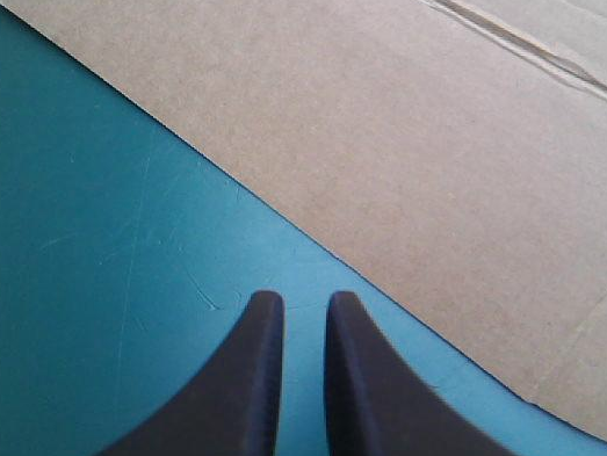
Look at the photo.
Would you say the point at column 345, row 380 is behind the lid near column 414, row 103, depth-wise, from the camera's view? no
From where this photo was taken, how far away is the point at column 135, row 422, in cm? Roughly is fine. Looks like 21 cm.
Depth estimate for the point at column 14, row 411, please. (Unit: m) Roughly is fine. Around 0.21 m.
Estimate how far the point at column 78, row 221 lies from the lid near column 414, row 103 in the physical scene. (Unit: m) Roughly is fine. 0.14 m or so.
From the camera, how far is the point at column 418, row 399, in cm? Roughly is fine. The depth is 8 cm.
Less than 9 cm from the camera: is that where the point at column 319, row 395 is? no
